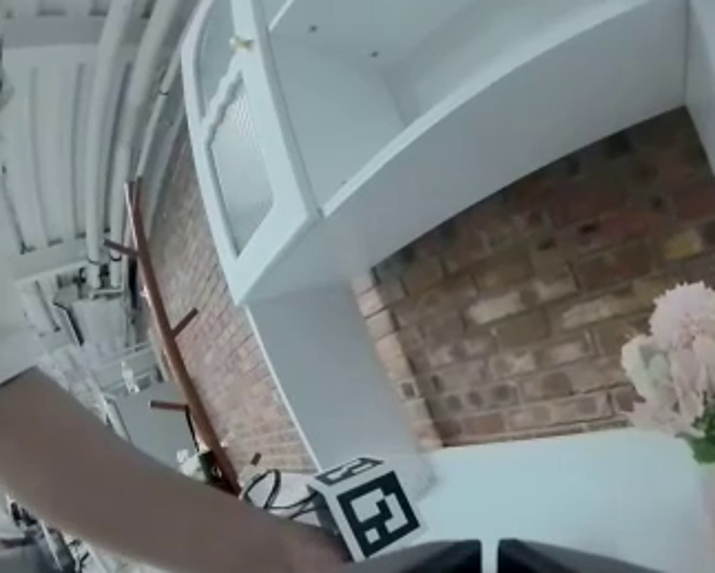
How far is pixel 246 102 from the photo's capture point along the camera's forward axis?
1.670 feet

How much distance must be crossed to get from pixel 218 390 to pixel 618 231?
7.066ft

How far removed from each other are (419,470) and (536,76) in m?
0.746

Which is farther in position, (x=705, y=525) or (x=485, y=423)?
(x=485, y=423)

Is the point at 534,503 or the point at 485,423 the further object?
the point at 485,423

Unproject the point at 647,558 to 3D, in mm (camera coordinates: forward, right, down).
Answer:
(192, 303, 297)

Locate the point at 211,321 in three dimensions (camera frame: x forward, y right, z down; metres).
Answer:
(1.815, -0.761, 0.157)

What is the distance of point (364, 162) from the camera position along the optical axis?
19.98 inches

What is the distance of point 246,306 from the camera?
0.641m

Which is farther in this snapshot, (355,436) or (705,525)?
(355,436)

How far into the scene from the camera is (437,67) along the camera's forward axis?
21.57 inches

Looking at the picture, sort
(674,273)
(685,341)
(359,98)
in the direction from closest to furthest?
(685,341) < (674,273) < (359,98)

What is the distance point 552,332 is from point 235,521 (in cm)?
53.4

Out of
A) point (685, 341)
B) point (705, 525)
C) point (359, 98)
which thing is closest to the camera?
point (685, 341)

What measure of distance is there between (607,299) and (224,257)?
65.8 centimetres

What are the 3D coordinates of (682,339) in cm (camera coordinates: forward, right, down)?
(15.3, 21.4, 2.4)

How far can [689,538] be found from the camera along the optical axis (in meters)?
0.173

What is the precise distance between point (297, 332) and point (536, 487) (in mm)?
535

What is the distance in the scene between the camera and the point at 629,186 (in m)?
0.398

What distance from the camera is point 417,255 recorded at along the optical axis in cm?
72.4

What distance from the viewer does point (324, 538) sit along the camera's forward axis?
0.213 meters

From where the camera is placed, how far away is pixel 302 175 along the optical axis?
0.438m

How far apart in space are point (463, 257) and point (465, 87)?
40.5 centimetres
